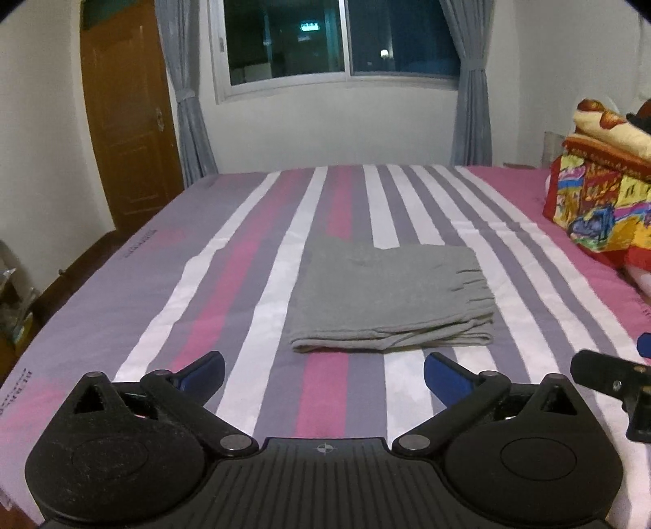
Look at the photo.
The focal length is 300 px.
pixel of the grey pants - (387, 297)
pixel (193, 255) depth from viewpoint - 0.677m
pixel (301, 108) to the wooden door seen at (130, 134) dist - 1.331m
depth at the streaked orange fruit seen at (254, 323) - not in this picture
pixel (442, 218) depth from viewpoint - 0.747m
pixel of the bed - (204, 293)
